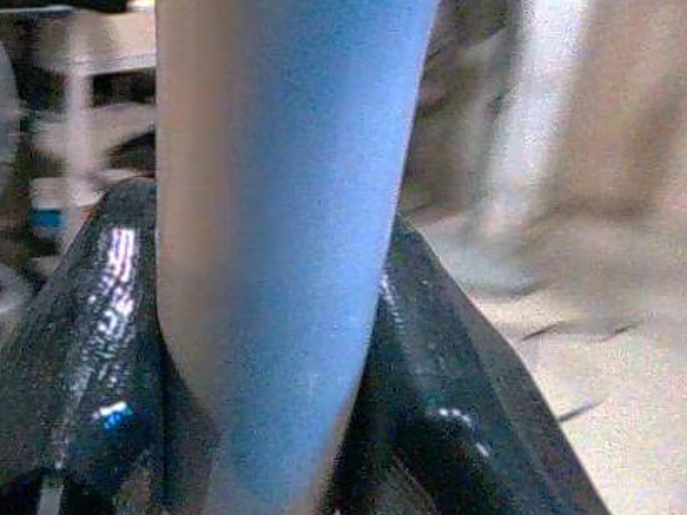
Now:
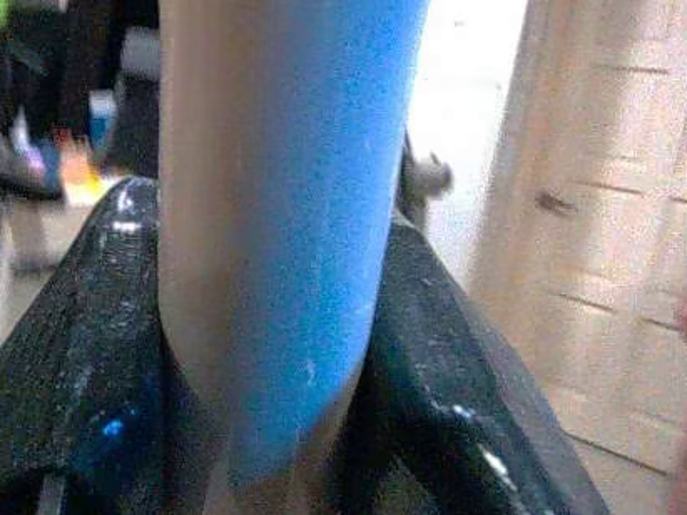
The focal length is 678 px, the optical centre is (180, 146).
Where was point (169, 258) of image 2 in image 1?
on the gripper
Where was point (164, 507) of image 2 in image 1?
on the gripper
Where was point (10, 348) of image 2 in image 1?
on the gripper
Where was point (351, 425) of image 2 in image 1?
on the gripper
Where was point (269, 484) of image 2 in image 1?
on the gripper
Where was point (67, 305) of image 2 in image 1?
on the gripper
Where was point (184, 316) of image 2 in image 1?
on the gripper
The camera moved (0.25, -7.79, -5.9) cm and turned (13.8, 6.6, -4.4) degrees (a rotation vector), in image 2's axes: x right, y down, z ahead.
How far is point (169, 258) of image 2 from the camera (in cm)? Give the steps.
In image 1: it moves with the camera, so can't triangulate
Depth ≈ 6.0 cm
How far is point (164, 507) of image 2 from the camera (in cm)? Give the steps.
In image 1: it moves with the camera, so can't triangulate
Depth ≈ 6.2 cm
